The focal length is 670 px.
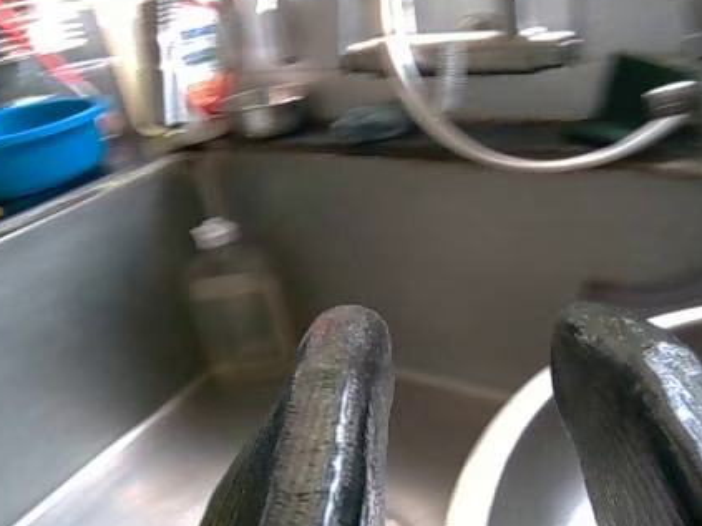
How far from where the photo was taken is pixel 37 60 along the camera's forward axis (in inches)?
28.49

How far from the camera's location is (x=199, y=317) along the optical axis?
65.5 centimetres

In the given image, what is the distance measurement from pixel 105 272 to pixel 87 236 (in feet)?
0.115

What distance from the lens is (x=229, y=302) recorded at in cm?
63.9

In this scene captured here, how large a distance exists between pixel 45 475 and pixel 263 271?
251 millimetres

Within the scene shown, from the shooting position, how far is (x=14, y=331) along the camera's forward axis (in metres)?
0.533

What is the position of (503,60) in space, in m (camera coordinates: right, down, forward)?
(0.106, -0.140, 0.455)

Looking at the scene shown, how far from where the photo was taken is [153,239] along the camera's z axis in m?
0.624

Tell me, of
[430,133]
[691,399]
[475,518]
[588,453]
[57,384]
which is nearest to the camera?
[691,399]

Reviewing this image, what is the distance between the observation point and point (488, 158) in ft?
1.503

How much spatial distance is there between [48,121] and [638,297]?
55.9cm

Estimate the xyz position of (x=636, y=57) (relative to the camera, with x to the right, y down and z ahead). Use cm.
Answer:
(19.5, -14.1, 44.2)

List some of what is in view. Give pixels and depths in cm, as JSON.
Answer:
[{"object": "big steel bowl", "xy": [530, 518], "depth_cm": 16.6}]

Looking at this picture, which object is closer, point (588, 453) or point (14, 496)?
point (588, 453)

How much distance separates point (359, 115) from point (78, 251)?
259mm

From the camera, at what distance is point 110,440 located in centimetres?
60.9

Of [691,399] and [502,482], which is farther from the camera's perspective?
[502,482]

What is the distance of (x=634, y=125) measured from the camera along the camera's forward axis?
43.3 centimetres
